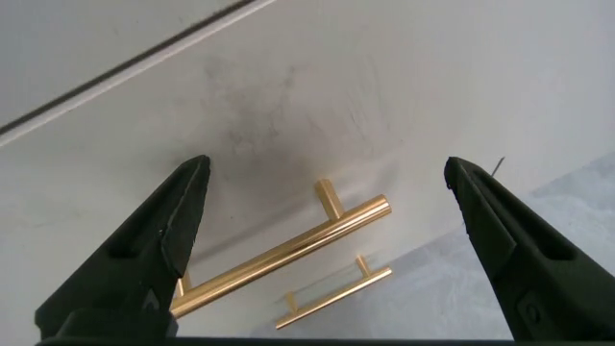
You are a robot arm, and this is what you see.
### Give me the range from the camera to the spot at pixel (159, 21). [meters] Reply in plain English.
The spot at pixel (159, 21) has a depth from the camera of 0.091 m.

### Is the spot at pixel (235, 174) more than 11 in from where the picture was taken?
no

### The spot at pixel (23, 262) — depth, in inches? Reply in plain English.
Seen from the camera, the spot at pixel (23, 262) lies at a depth of 5.5 in.

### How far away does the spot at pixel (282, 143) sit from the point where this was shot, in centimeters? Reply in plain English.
In this image, the depth of the spot at pixel (282, 143) is roughly 14.4 cm.

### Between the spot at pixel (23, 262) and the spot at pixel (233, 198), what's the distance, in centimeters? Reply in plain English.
The 3D distance between the spot at pixel (23, 262) and the spot at pixel (233, 198) comes to 9.6 cm.

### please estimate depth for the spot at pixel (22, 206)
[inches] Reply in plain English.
The z-distance from the camera to the spot at pixel (22, 206) is 4.6 in.

